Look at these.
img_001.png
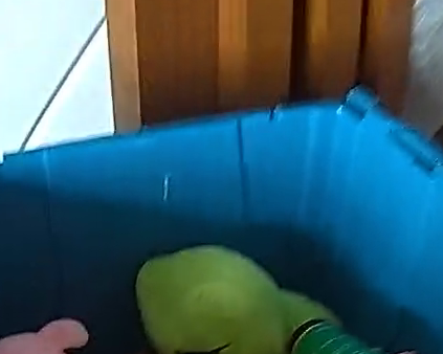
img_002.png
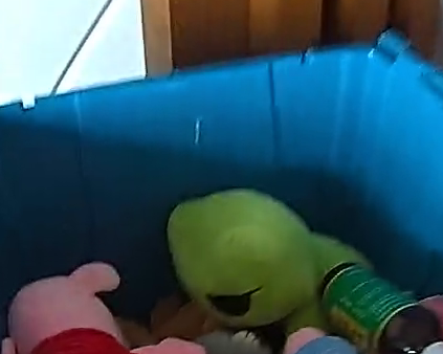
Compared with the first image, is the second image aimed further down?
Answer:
Yes
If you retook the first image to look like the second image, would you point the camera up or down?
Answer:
Down
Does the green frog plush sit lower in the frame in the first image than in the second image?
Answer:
Yes
